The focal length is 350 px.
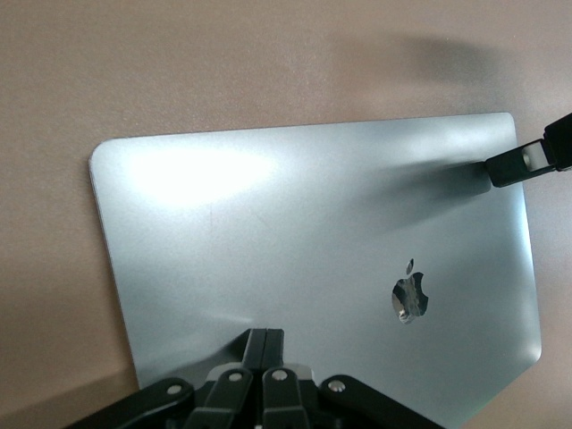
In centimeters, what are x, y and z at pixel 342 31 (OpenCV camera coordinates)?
(3.0, -10.5, 19.4)

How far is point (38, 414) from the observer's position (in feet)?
0.404

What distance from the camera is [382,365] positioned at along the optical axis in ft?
0.662

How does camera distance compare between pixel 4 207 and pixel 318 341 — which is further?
pixel 318 341

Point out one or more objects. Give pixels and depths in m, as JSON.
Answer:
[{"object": "logo", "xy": [410, 298], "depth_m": 0.213}, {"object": "lid", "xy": [295, 242], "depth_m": 0.173}]

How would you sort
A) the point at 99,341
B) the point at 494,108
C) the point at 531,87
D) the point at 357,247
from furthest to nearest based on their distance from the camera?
the point at 531,87 > the point at 494,108 > the point at 357,247 > the point at 99,341

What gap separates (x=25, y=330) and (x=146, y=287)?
1.62 inches

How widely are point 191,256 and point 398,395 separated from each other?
0.153 meters

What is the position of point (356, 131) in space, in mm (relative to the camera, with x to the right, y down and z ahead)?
(37, -48, 192)

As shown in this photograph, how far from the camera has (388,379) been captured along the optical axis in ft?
0.669

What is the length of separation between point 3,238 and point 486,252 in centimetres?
28.0

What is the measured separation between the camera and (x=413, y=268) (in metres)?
0.214

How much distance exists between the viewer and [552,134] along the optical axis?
211 mm

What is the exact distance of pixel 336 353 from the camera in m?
0.185

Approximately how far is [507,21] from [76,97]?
324mm

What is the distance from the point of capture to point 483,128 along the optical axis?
25.3cm

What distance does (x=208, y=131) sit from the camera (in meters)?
0.154
